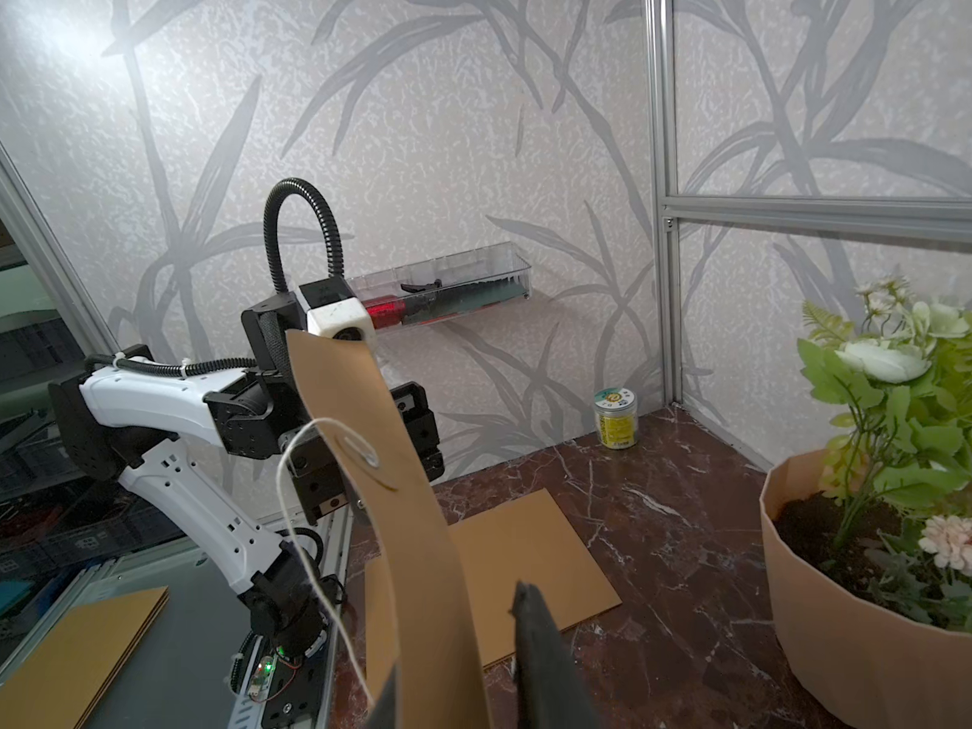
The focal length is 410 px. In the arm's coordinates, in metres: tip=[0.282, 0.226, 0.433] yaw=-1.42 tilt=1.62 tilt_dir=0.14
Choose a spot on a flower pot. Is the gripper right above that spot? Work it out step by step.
Flower pot: pixel (890, 672)
Where the gripper would land: below the image
Gap right in the image ~ 0.263 m
Gap up in the image ~ 0.137 m
Image right, in the arm's axes = (cos(yaw), sin(yaw)) = (cos(-1.42), sin(-1.42)) = (0.150, -0.989)
Image up, in the arm's axes = (-sin(yaw), cos(yaw)) = (0.989, 0.150)
Move = gap right * image right + gap up * image up = 0.263 * (0.150, -0.989) + 0.137 * (0.989, 0.150) = (0.175, -0.240) m
New position = tip + move = (0.282, 0.226) + (0.175, -0.240) = (0.457, -0.014) m
Length of the move = sqrt(0.175**2 + (-0.240)**2) = 0.297 m
Lined up (within 0.02 m)? 0.297 >= 0.02, so no
